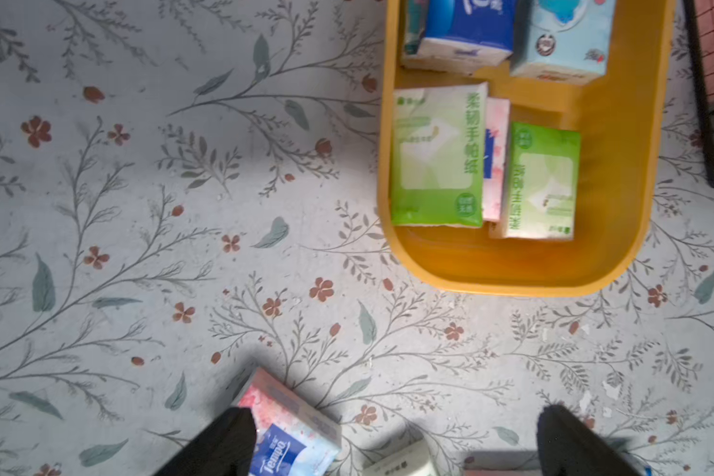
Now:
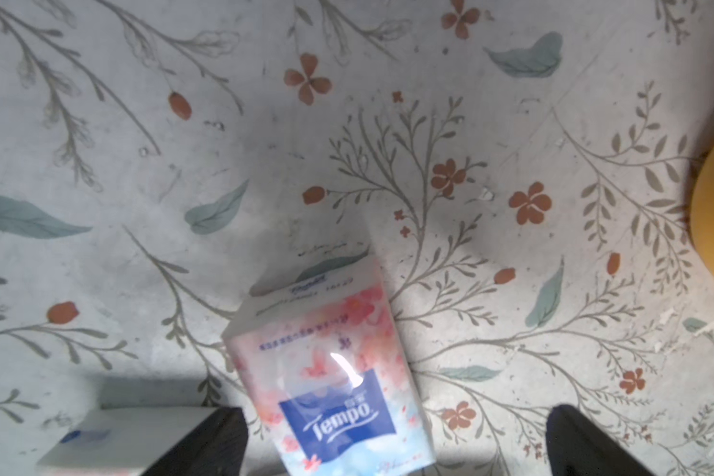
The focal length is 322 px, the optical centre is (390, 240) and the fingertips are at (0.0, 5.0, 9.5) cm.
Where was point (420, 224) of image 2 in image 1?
[274, 335]
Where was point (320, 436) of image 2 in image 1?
[270, 470]
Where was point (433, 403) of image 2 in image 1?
[346, 417]
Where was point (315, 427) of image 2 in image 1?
[265, 467]
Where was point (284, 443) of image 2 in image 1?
out of view
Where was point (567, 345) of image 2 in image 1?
[397, 338]
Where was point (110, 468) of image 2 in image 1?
out of view
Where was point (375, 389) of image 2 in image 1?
[279, 431]
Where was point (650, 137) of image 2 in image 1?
[357, 220]
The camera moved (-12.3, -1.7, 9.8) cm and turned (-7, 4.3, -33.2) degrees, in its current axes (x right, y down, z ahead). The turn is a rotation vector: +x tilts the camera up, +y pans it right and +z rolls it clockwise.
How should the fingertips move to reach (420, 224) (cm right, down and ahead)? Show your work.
In image 1: (274, 335)
Lens distortion: small
Without the rotation = (274, 335) rotated by (7, -4.3, 33.2) degrees = (226, 212)
Parallax in x = 226 − 420 = -194 px
Pixels from centre = 226 − 390 = -164 px
Depth = (focal length × move right − pixels from centre × move ahead) / parallax = (322 × (-12.3) − (-164) × 9.8) / (-194) = (-3960.6 − (-1607.2)) / (-194) = -2353.4 / (-194) = 12.1 cm
Right of the camera = (x − centre x) × depth / focal length = (420 − 390) × 12.1 / 322 = 1.1 cm
Down from the camera = (y − centre y) × depth / focal length = (224 − 240) × 12.1 / 322 = -0.6 cm
Offset = (right, down, depth) − fingertips = (1.1, -0.6, 12.1) − (0.0, 5.0, 9.5) = (1.1, -5.6, 2.6) cm
Would closing now pinch that exact spot? no
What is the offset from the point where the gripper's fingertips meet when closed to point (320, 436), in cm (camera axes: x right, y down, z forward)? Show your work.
In image 1: (270, 470)
Lens distortion: small
Without the rotation = (270, 470) rotated by (7, -4.3, 33.2) degrees = (156, 321)
Parallax in x = 156 − 320 = -164 px
Pixels from centre = 156 − 390 = -234 px
Depth = (focal length × move right − pixels from centre × move ahead) / parallax = (322 × (-12.3) − (-234) × 9.8) / (-164) = (-3960.6 − (-2293.2)) / (-164) = -1667.4 / (-164) = 10.2 cm
Right of the camera ≈ -2.2 cm
Down from the camera ≈ 5.8 cm
Offset = (right, down, depth) − fingertips = (-2.2, 5.8, 10.2) − (0.0, 5.0, 9.5) = (-2.2, 0.8, 0.7) cm
Would closing now pinch that exact spot? maybe
